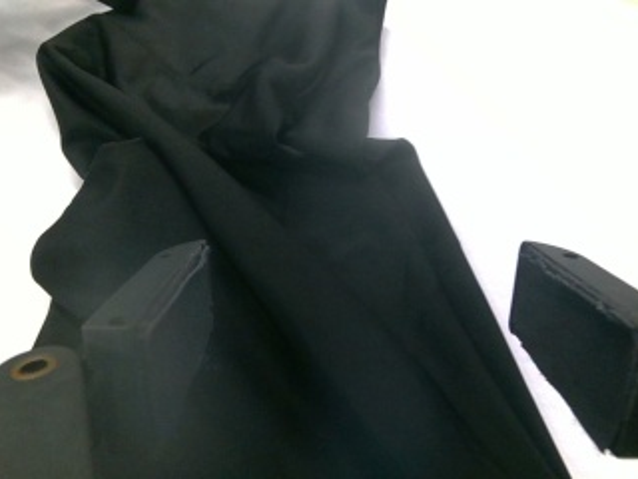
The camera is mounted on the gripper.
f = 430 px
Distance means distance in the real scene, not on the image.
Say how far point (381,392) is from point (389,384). Somewhere around 0.5 centimeters.
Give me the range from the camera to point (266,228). Roughly 17.8 centimeters.
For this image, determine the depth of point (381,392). Close to 13.5 centimeters.
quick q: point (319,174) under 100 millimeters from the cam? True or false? false
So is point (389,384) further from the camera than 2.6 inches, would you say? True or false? true
